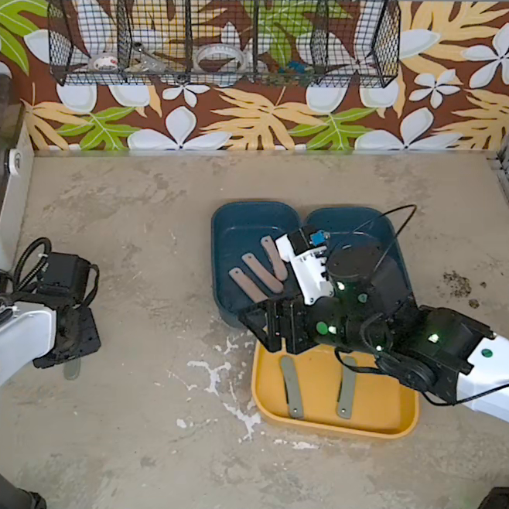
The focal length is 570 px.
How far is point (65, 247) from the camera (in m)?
1.07
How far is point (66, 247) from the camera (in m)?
1.07
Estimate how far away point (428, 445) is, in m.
0.85
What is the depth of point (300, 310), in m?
0.67
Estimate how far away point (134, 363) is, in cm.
93.1
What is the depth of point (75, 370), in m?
0.92
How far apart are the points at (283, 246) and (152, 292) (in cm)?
38.2
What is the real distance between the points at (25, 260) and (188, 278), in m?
0.31
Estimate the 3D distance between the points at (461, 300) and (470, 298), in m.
0.02
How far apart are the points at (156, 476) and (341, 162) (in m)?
0.73
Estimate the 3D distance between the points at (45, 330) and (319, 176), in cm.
72.4
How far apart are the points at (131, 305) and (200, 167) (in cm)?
35.8
